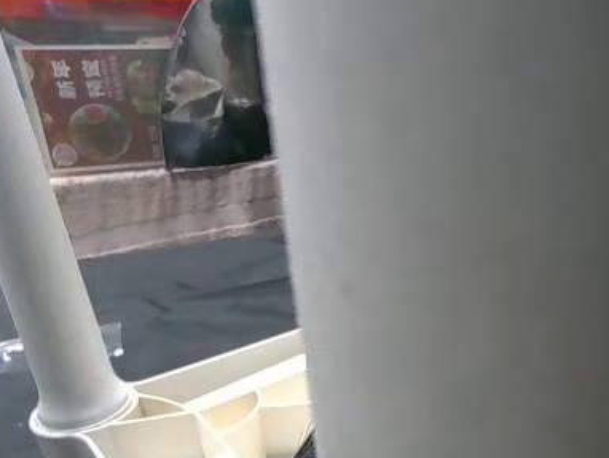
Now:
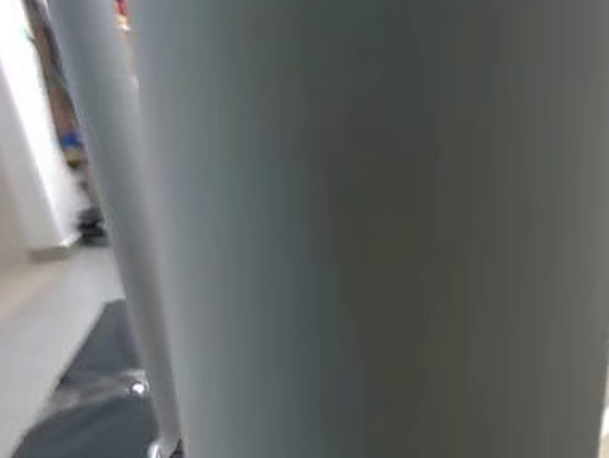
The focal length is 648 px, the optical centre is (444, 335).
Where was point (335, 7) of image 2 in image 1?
out of view
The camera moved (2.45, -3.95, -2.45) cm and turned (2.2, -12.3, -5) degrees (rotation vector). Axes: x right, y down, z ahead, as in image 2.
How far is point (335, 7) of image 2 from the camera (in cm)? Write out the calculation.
In image 1: out of view, so can't triangulate
Estimated depth ≈ 4.0 cm
